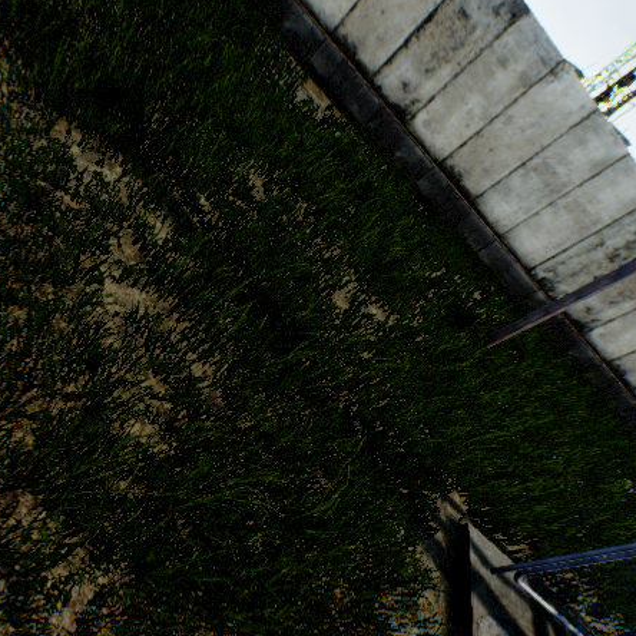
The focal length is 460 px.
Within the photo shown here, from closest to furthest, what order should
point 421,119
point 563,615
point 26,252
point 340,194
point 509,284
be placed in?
1. point 26,252
2. point 563,615
3. point 340,194
4. point 421,119
5. point 509,284

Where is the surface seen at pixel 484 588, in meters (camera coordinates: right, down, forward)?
(1.84, 3.02, 5.14)

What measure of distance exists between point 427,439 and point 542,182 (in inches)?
311

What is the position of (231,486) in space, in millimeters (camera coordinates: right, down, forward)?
(-633, 1221, 3215)

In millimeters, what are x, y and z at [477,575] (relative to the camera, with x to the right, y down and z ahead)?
(1770, 2891, 5165)

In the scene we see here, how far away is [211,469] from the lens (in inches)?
120

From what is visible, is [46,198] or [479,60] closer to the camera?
[46,198]

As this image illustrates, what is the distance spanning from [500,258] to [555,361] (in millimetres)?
2874

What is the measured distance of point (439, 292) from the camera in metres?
8.40

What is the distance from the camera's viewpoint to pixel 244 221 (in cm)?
580

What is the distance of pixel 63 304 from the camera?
321 centimetres

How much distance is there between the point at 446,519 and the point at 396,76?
9.04 meters

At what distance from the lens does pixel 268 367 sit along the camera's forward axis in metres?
4.45

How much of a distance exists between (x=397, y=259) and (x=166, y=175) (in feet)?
15.8

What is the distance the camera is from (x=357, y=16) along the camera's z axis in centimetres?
992

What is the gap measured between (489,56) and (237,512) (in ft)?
33.9

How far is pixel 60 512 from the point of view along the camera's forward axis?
2.55 metres

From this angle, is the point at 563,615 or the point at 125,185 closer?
the point at 125,185

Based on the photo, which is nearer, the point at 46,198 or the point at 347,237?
the point at 46,198

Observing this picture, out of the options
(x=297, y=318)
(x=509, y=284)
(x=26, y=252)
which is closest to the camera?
(x=26, y=252)

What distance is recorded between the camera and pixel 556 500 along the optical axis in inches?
305

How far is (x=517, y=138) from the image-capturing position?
34.8 feet

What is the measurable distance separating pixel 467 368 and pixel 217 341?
15.4 feet
